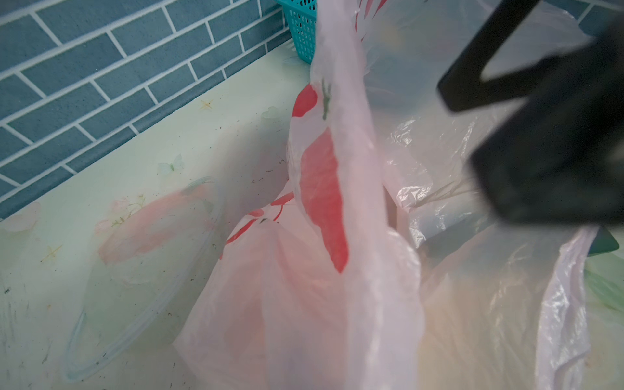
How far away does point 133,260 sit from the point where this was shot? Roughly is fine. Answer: 30 cm
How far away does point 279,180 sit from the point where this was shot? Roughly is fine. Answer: 34 cm
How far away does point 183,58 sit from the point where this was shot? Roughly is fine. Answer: 42 cm
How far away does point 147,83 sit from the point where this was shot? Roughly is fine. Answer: 40 cm
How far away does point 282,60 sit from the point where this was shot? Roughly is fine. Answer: 48 cm
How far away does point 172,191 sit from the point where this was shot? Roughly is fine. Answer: 34 cm
